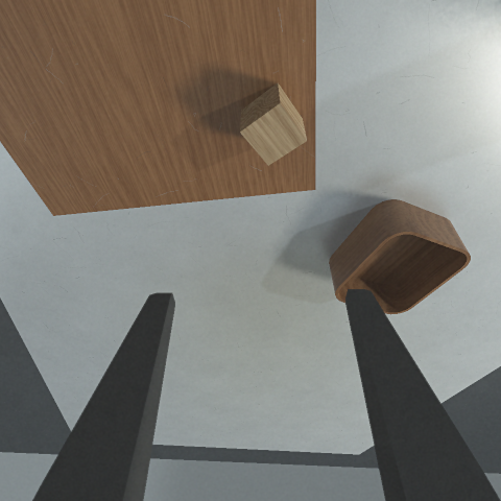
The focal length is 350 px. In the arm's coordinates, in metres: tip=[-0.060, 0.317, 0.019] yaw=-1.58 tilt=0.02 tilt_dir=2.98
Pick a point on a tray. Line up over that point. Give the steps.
Tray: pixel (400, 258)
Spot straight below the gripper: (257, 134)
Gap right in the picture ~ 0.129 m
Gap up in the picture ~ -0.139 m
Picture right, in the arm's axes = (cos(yaw), sin(yaw)) = (cos(-1.58), sin(-1.58)) = (-0.009, -1.000)
Picture up, in the arm's axes = (-sin(yaw), cos(yaw)) = (1.000, -0.009)
Move = gap right * picture right + gap up * picture up = 0.129 * (-0.009, -1.000) + (-0.139) * (1.000, -0.009) = (-0.140, -0.128) m
Target = tip + move = (-0.060, 0.317) + (-0.140, -0.128) = (-0.200, 0.189) m
Length of the move = sqrt((-0.140)**2 + (-0.128)**2) = 0.190 m
Already lined up (within 0.02 m)? 0.190 >= 0.02, so no
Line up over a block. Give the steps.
Block: pixel (272, 125)
Spot straight below the gripper: (257, 134)
Gap right in the picture ~ 0.009 m
Gap up in the picture ~ 0.005 m
Picture right, in the arm's axes = (cos(yaw), sin(yaw)) = (cos(-1.58), sin(-1.58)) = (-0.009, -1.000)
Picture up, in the arm's axes = (-sin(yaw), cos(yaw)) = (1.000, -0.009)
Move = gap right * picture right + gap up * picture up = 0.009 * (-0.009, -1.000) + 0.005 * (1.000, -0.009) = (0.005, -0.009) m
Target = tip + move = (-0.060, 0.317) + (0.005, -0.009) = (-0.055, 0.308) m
Length of the move = sqrt(0.005**2 + (-0.009)**2) = 0.010 m
Already lined up (within 0.02 m)? 0.010 < 0.02, so yes
